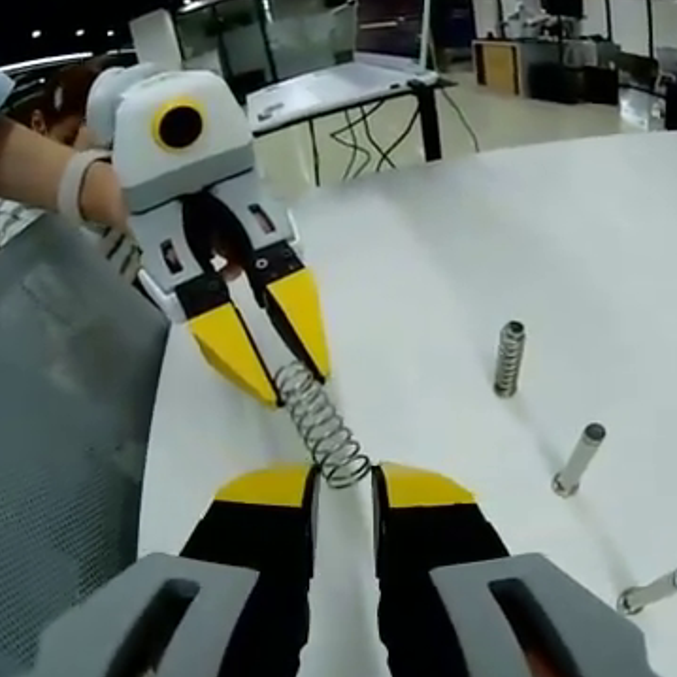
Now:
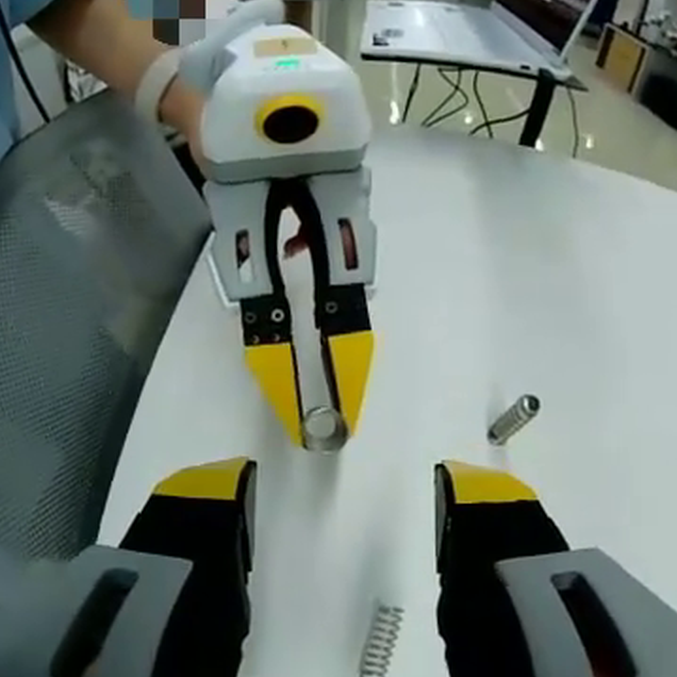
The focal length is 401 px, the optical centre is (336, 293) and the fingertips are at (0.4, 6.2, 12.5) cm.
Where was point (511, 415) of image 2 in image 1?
[503, 352]
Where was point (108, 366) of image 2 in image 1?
[106, 482]
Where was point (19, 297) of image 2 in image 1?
[4, 415]
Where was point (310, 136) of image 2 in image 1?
[200, 135]
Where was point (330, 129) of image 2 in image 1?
[215, 124]
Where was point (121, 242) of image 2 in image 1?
[91, 361]
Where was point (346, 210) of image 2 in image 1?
[252, 198]
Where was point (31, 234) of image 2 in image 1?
[3, 354]
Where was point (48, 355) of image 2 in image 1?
[44, 471]
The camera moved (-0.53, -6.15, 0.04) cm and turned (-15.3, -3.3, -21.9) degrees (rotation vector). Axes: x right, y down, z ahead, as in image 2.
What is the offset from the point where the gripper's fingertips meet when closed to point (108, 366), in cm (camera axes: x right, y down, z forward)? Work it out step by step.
In image 1: (106, 482)
Lens distortion: large, but it mostly cancels out here
Without the rotation = (106, 482) rotated by (15.3, 3.3, 21.9) degrees = (117, 278)
Parallax in y = 278 − 366 = -88 px
Pixels from centre = 278 − 293 = -15 px
Depth = (focal length × move down − pixels from centre × move ahead) / parallax = (401 × (-6.15) − (-15) × 0.04) / (-88) = (-2466.15 − (-0.6)) / (-88) = -2465.55 / (-88) = 28.0 cm
Right of the camera ≈ -18.3 cm
Down from the camera ≈ 5.9 cm
Offset = (right, down, depth) − fingertips = (-18.3, 5.9, 28.0) − (0.4, 6.2, 12.5) = (-18.7, -0.3, 15.5) cm
Between the fingers? no
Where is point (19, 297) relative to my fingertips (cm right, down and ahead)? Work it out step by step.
In image 1: (4, 415)
Lens distortion: large, but it mostly cancels out here
Without the rotation = (4, 415) rotated by (15.3, 3.3, 21.9) degrees = (41, 184)
Parallax in y = 184 − 297 = -113 px
Pixels from centre = 184 − 293 = -109 px
Depth = (focal length × move down − pixels from centre × move ahead) / parallax = (401 × (-6.15) − (-109) × 0.04) / (-113) = (-2466.15 − (-4.36)) / (-113) = -2461.79 / (-113) = 21.8 cm
Right of the camera ≈ -22.4 cm
Down from the camera ≈ 0.3 cm
Offset = (right, down, depth) − fingertips = (-22.4, 0.3, 21.8) − (0.4, 6.2, 12.5) = (-22.8, -5.9, 9.3) cm
Between the fingers? no
